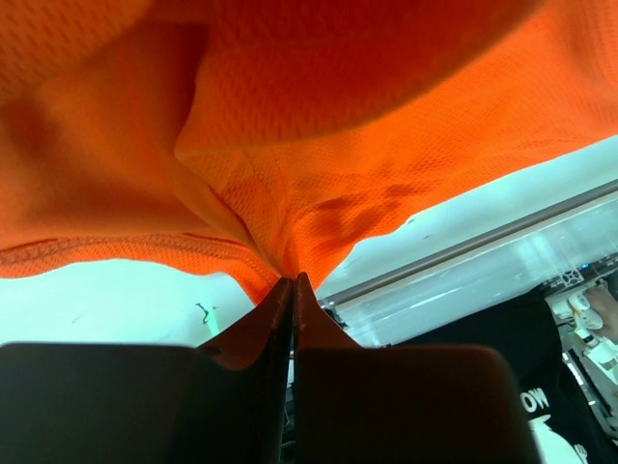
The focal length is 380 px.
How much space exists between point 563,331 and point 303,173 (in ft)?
3.306

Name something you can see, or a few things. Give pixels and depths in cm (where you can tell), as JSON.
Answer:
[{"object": "metal rail", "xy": [460, 248], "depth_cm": 27.3}, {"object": "thin mesh fabric", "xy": [290, 126]}]

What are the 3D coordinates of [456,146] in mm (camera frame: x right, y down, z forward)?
(52, -31, 133)

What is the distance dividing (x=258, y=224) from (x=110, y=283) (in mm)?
67

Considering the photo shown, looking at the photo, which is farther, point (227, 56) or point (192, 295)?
point (192, 295)

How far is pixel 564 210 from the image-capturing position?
0.272 metres

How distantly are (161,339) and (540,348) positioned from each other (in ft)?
2.771

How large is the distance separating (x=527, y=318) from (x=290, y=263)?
0.861 m

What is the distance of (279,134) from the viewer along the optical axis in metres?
0.077

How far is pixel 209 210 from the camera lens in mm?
116

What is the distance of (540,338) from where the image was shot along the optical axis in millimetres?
824

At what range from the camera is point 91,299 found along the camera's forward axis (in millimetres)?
153

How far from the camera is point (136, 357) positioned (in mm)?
33

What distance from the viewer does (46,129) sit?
0.256ft

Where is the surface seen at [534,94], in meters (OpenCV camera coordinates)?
(0.074, -0.046, 0.124)

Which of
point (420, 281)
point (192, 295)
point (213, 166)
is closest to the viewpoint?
point (213, 166)

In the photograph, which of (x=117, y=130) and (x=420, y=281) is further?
(x=420, y=281)

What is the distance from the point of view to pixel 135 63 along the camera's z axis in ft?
0.246
